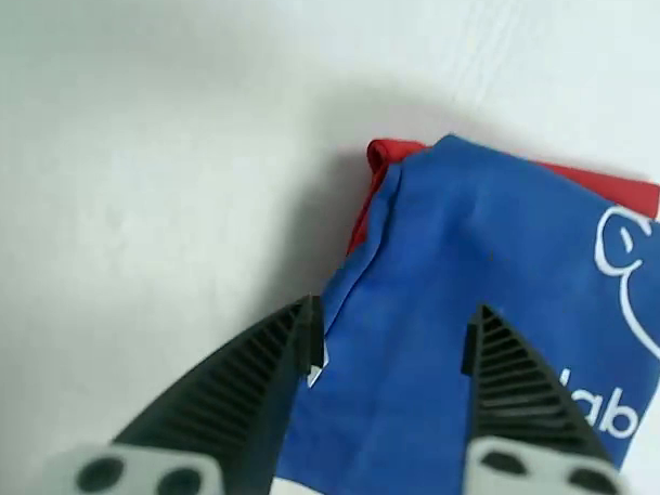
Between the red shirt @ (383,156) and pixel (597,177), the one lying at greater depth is pixel (597,177).
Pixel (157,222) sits 21.8 centimeters from the camera.
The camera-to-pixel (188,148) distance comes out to 21.1 centimeters.
